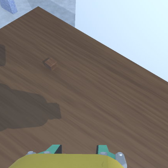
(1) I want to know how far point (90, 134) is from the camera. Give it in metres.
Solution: Looks like 0.278 metres.
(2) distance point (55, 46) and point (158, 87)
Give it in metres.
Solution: Around 0.273 metres, point to point.
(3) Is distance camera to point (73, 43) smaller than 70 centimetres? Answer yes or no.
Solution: yes
